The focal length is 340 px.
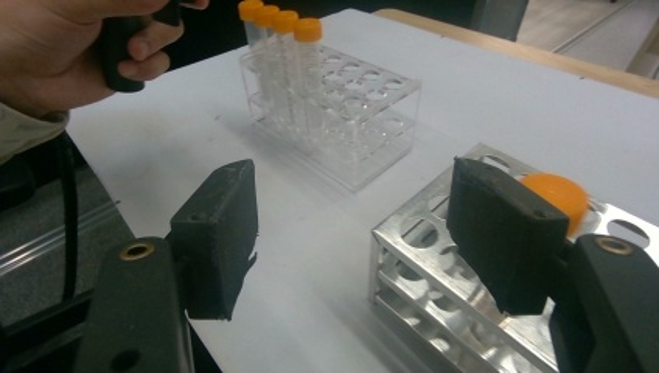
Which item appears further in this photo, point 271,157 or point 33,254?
point 33,254

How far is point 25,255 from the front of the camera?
1.10m

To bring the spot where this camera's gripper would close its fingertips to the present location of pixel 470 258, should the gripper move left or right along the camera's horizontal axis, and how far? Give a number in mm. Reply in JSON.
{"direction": "right", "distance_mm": 31}

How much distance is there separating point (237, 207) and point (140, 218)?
0.762 feet

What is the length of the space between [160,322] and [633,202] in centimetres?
34.4

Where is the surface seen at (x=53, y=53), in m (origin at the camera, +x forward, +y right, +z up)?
(0.208, -0.171, 0.083)

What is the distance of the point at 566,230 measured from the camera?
71mm

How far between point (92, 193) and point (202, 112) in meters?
1.19

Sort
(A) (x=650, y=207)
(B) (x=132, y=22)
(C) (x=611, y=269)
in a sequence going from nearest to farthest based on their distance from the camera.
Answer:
(C) (x=611, y=269) < (B) (x=132, y=22) < (A) (x=650, y=207)

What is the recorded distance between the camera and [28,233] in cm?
116.1

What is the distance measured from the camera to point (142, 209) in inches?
11.13

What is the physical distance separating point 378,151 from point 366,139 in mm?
20

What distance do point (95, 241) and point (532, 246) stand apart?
1349 millimetres

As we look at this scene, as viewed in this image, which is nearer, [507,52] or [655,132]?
[655,132]

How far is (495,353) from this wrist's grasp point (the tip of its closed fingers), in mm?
104

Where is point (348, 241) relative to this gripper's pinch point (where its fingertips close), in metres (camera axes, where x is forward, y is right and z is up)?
(0.140, 0.006, -0.032)

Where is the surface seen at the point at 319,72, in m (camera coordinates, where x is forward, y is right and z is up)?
(0.276, -0.007, 0.094)

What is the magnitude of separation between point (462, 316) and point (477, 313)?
0.03 m

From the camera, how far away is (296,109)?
294mm

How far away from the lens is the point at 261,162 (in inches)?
12.62

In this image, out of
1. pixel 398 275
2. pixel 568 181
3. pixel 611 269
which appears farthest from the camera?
pixel 398 275

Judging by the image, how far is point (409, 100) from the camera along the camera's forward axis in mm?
387

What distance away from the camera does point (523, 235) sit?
0.240 feet

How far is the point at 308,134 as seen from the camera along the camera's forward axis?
0.30 m

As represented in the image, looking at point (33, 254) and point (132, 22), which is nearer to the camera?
point (132, 22)

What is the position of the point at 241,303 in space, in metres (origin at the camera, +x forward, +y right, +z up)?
(0.220, -0.057, -0.076)

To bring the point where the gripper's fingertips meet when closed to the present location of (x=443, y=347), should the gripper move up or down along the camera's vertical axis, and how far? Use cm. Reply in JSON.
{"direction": "down", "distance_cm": 7.8}
